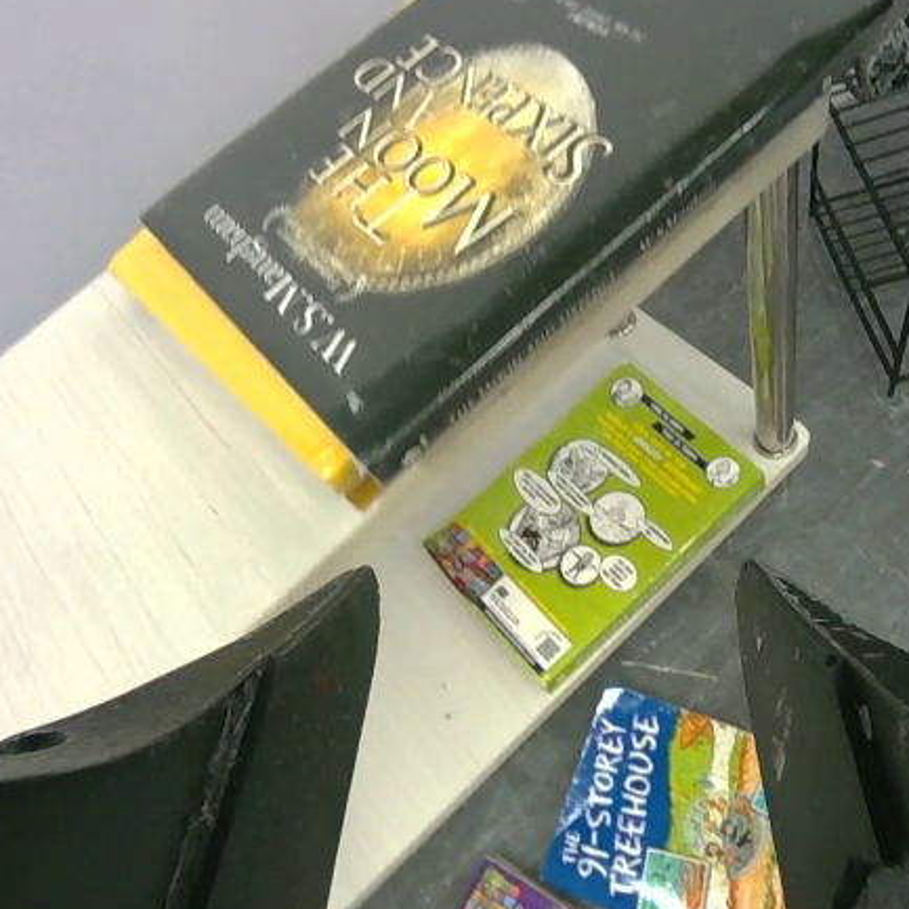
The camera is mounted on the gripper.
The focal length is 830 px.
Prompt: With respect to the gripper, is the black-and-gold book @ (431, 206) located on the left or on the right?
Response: left

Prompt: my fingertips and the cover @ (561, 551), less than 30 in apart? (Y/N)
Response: Y

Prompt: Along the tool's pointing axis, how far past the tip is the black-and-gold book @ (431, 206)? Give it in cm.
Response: approximately 14.8 cm

